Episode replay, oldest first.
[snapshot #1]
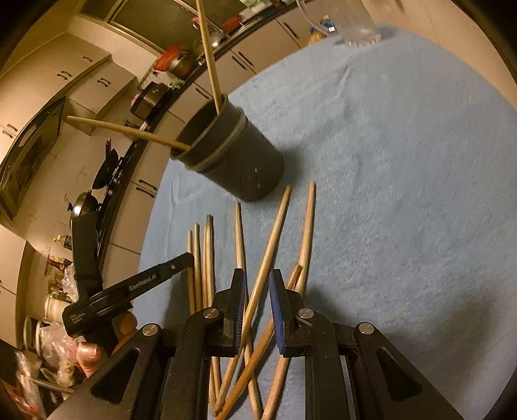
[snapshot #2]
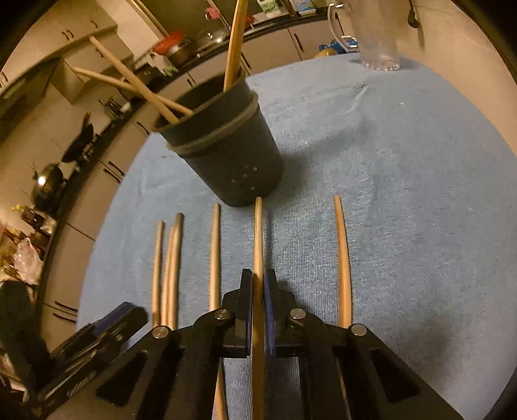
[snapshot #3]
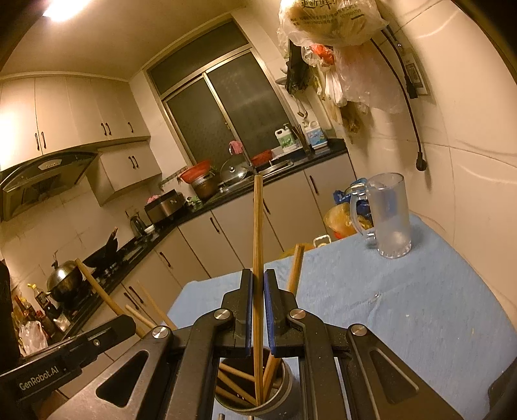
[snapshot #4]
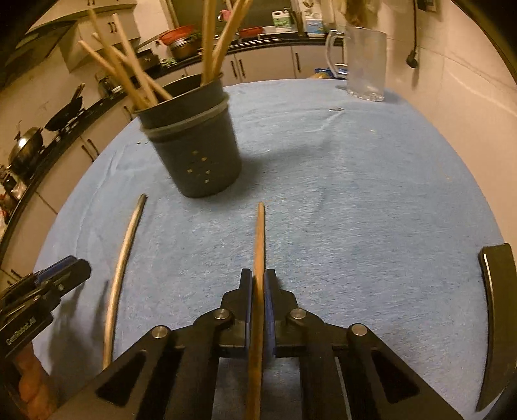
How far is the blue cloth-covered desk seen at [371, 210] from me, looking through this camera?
Approx. 0.142 metres
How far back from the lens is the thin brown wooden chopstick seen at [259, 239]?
Approx. 0.142 metres
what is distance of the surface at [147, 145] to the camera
Approx. 0.286 metres
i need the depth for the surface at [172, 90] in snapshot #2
Approx. 1.142 metres
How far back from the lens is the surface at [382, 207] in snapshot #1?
Approx. 0.130 metres
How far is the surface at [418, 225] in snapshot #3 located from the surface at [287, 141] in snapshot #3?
Approx. 1.557 metres
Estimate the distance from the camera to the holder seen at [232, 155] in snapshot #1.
Approx. 0.169 metres
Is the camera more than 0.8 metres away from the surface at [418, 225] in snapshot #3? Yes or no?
No
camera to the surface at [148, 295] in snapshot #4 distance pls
Approx. 0.132 metres
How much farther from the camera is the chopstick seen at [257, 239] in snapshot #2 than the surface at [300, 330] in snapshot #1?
0.074 metres
